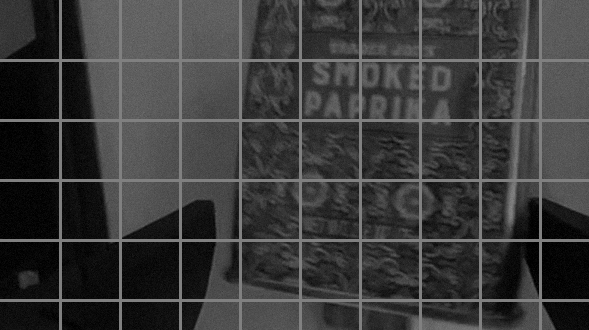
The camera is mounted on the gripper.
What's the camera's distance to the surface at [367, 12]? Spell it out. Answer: Four inches.
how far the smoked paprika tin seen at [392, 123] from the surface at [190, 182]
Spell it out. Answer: Three inches.
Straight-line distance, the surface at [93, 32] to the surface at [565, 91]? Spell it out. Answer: Six inches.
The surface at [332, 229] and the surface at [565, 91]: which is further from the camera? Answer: The surface at [565, 91].
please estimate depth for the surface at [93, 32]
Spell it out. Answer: Seven inches.
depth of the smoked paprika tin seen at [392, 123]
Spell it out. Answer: Four inches.
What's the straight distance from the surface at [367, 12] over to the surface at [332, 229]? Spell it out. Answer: Two inches.
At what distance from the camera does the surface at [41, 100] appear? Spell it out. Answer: Seven inches.
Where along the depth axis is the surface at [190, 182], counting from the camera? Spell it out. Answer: Six inches.
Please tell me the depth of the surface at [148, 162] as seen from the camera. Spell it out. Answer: Seven inches.
